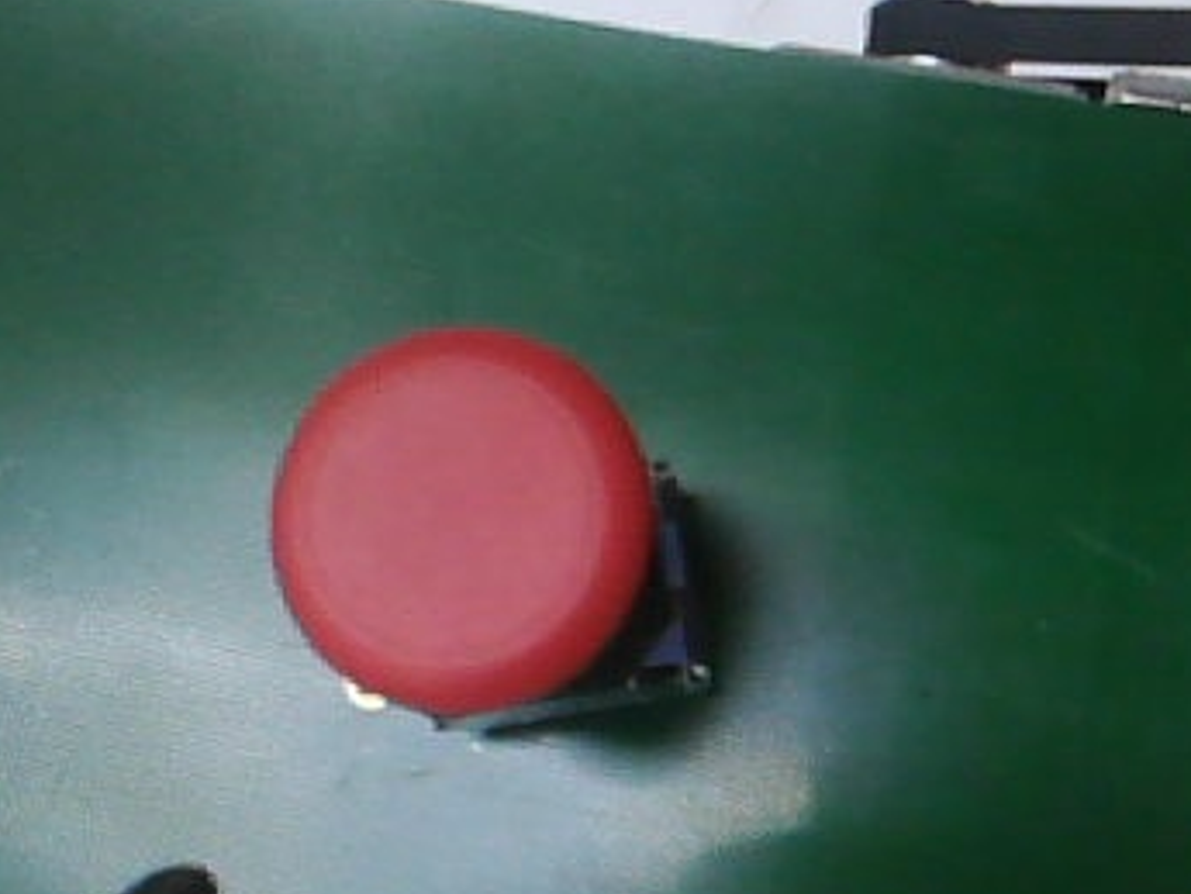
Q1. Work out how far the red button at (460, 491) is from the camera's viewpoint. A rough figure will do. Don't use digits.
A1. seven inches

